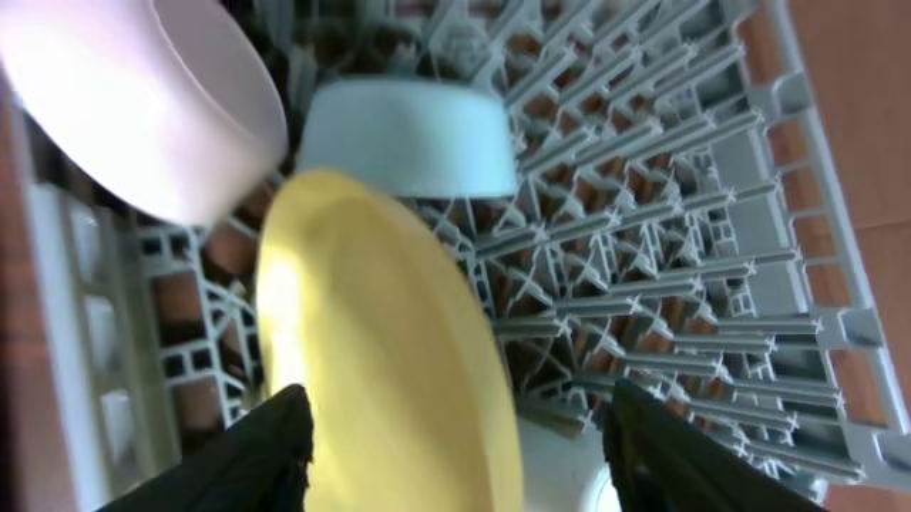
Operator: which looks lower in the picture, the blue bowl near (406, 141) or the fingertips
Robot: The fingertips.
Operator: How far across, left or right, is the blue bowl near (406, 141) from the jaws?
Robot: 0.020 meters to the left.
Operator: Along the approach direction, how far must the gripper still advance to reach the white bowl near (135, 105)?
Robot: 0.096 meters.
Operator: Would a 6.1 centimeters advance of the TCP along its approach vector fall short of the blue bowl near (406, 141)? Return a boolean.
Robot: True
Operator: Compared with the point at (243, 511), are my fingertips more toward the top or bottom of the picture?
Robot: Top.
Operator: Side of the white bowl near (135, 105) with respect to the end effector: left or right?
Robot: Left.
